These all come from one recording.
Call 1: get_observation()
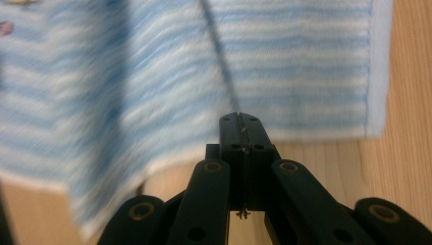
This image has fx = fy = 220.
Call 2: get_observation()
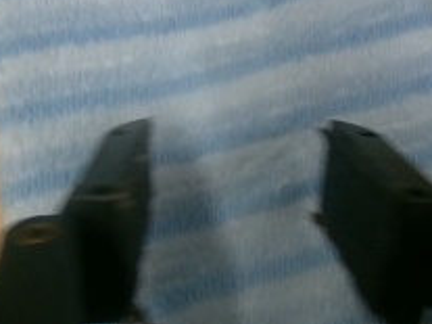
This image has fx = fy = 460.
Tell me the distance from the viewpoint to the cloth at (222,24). Roughly 152 millimetres.
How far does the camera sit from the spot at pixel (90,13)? Roughly 149 millimetres.
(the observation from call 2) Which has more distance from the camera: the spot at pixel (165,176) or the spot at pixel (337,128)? The spot at pixel (165,176).
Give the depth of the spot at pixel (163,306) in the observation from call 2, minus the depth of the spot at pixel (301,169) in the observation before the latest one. 62 millimetres.
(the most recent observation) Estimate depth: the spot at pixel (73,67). Roughly 145 millimetres.
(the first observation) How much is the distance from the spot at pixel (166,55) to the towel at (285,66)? Roughly 83 millimetres.
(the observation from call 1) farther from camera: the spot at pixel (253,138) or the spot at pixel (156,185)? The spot at pixel (156,185).
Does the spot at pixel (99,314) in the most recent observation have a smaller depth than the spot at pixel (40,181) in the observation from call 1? Yes.
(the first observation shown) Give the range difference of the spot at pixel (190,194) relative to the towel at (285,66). Roughly -94 millimetres.
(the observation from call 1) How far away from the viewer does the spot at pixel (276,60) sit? Roughly 153 millimetres.
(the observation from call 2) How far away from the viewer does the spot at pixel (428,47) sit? Roughly 157 millimetres.
